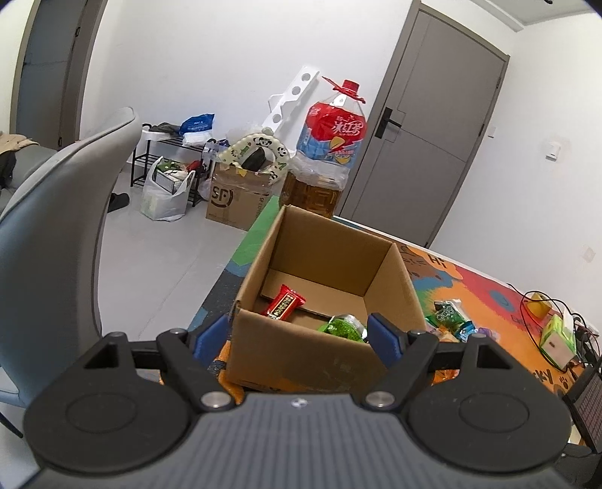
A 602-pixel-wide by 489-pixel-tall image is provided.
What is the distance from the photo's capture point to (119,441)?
38 millimetres

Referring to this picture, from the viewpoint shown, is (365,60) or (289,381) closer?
(289,381)

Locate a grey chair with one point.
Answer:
[57,233]

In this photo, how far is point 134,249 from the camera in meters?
1.372

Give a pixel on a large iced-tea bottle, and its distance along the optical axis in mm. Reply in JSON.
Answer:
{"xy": [327, 151], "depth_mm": 465}

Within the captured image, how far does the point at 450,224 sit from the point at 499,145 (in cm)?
72.0

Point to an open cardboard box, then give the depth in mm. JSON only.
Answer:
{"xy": [324, 263], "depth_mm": 373}

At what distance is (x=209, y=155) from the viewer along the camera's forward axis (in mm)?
1626

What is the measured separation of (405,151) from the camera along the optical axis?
1801 millimetres

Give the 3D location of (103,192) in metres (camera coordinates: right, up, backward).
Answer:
(-0.264, 0.081, -0.306)

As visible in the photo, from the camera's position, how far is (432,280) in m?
0.532

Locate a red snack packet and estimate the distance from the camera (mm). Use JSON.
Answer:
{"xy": [286, 303], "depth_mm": 302}

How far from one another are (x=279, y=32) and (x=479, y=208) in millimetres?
1791

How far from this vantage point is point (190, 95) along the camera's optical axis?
68.34 inches

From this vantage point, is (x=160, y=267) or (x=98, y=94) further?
(x=98, y=94)

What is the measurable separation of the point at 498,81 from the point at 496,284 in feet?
6.007

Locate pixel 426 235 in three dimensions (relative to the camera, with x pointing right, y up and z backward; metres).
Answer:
(1.028, 0.131, -2.091)

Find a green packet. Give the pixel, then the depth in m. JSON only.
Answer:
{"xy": [344, 326], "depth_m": 0.289}

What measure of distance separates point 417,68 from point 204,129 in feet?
5.154

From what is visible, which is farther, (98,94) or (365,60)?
(98,94)

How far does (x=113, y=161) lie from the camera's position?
278mm

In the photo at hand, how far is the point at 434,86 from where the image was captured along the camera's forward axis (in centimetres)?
154.2
